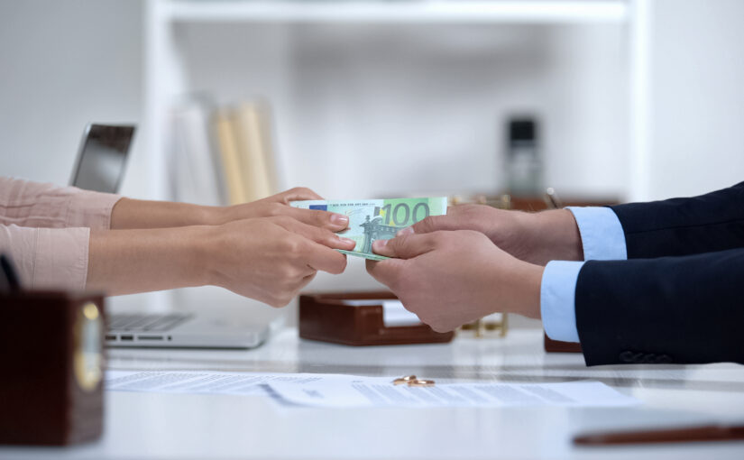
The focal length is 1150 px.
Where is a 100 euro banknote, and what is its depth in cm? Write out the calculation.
Pixel: (378, 218)
Edges: (289, 204), (446, 211)
Apparent span = sqrt((446 - 289)^2 + (211 - 204)^2) = 157 px
Real span: about 15.5 cm
Depth = focal length * real span / apparent span = 1150 * 15.5 / 157 = 113.5 cm
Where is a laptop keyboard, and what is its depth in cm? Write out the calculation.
Pixel: (146, 322)
Edges: (108, 324), (192, 315)
Apparent span = sqrt((192 - 108)^2 + (324 - 315)^2) = 84 px
Real span: about 9.1 cm
Depth = focal length * real span / apparent span = 1150 * 9.1 / 84 = 124.6 cm
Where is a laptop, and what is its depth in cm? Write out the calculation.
Pixel: (146, 325)
Edges: (83, 132), (195, 346)
Apparent span = sqrt((195 - 83)^2 + (346 - 132)^2) = 242 px
Real span: about 26.2 cm
Depth = focal length * real span / apparent span = 1150 * 26.2 / 242 = 124.5 cm
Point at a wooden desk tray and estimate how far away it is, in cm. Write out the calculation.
Pixel: (357, 322)
Edges: (299, 311), (451, 338)
Apparent span = sqrt((451 - 299)^2 + (338 - 311)^2) = 154 px
Real span: about 15.9 cm
Depth = focal length * real span / apparent span = 1150 * 15.9 / 154 = 118.7 cm
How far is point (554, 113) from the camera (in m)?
1.843
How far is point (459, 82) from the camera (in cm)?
184.5
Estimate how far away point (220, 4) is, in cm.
167.8
